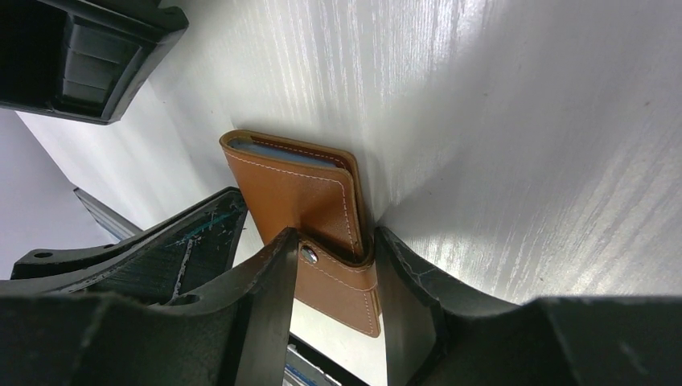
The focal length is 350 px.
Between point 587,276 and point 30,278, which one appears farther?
point 30,278

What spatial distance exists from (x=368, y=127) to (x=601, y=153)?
2.61 inches

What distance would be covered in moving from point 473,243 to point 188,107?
158mm

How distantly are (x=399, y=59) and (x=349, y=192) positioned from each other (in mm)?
51

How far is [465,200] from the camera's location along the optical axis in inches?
4.50

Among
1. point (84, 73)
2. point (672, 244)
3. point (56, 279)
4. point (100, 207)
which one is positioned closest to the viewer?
point (672, 244)

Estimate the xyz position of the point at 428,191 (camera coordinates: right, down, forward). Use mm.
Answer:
(31, -1, 121)

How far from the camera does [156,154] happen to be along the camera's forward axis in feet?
0.851

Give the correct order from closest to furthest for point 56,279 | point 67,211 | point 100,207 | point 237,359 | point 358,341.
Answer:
point 237,359 → point 56,279 → point 358,341 → point 100,207 → point 67,211

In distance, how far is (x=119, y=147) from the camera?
0.302 m

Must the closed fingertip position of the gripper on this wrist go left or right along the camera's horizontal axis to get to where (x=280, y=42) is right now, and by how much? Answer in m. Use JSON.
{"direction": "left", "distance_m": 0.019}

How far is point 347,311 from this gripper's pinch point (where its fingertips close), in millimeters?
57

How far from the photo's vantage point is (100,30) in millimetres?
105

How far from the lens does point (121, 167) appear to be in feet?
1.105

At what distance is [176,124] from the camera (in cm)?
20.8

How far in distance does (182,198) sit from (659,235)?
0.286 metres

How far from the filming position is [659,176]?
0.078 meters

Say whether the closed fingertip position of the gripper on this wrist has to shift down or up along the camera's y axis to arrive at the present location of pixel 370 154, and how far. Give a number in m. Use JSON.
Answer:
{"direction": "up", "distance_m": 0.031}

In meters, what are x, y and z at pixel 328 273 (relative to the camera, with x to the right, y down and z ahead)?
(-0.005, 0.038, 0.168)

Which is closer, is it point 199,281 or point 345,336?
point 199,281

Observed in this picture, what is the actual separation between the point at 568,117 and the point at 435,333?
62mm

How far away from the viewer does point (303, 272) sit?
18.5cm

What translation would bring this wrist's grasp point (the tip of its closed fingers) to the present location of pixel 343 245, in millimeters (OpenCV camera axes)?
(4, 6, 2)

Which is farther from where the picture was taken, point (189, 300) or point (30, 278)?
point (30, 278)

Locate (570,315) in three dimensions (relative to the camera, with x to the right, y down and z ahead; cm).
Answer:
(2.2, 1.1, 3.2)

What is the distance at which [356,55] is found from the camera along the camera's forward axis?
0.348 ft

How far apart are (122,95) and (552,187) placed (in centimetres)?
17.0
